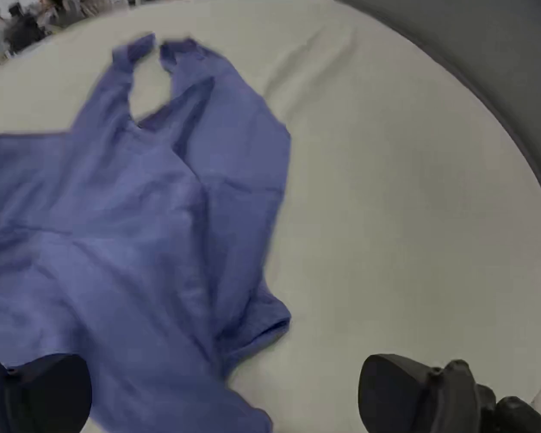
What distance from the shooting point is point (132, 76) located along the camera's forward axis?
11.41 inches

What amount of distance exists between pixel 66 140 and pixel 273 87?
26.2 centimetres

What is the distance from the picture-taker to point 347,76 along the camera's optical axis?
32.6cm

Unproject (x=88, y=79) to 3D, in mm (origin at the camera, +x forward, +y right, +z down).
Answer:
(298, -294, -249)

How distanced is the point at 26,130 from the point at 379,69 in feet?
1.914

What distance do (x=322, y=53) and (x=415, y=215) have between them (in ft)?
1.039

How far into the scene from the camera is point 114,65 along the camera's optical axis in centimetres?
31.0

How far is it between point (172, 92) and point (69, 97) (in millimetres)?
197

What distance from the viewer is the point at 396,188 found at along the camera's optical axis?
0.733 ft

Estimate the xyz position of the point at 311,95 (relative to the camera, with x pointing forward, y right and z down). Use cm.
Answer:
(28.0, 5.5, -14.7)

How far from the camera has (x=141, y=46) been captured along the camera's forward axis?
1.103 feet

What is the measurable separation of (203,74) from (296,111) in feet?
0.459

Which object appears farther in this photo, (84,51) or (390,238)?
(84,51)

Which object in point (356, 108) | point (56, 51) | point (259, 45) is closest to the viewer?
point (356, 108)

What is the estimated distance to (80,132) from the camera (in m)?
0.223

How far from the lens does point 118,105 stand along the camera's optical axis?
0.810 ft

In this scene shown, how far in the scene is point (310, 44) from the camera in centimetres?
38.7

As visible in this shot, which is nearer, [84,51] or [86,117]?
[86,117]

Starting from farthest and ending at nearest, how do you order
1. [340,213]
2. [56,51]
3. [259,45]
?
[56,51] → [259,45] → [340,213]

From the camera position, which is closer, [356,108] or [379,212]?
[379,212]

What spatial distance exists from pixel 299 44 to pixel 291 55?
0.233 feet

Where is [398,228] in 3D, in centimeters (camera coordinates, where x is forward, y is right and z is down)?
(21.7, 12.3, 1.0)

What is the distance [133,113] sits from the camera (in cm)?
24.2
